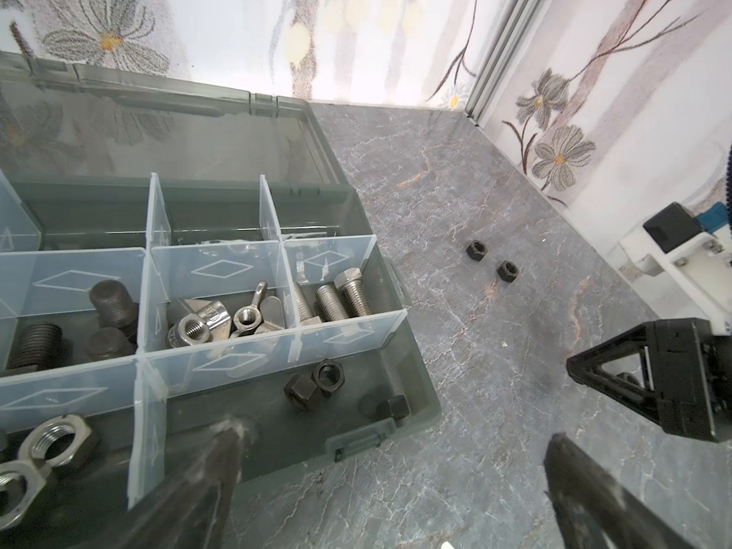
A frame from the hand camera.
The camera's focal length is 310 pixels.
how far behind the spot at pixel <449, 505>, depth-wise, is the spot at pixel <560, 388>? Answer: 7.6 cm.
So how far away from us is the spot at pixel <720, 173> in this picture? Answer: 36.8 cm.
Of the spot at pixel <381, 359> and the spot at pixel <246, 25>, which is a longer way from the camera? Answer: The spot at pixel <246, 25>.
In this image, is the spot at pixel <59, 93> over 50 cm away from the camera? Yes or no? Answer: No.
Along the viewing direction, how far away is the spot at pixel <82, 293>? Answer: 19.6 cm.
Find the real distance, not the image one, between the spot at pixel <381, 359> and the spot at pixel <82, 293>. Answer: 19.2 cm.
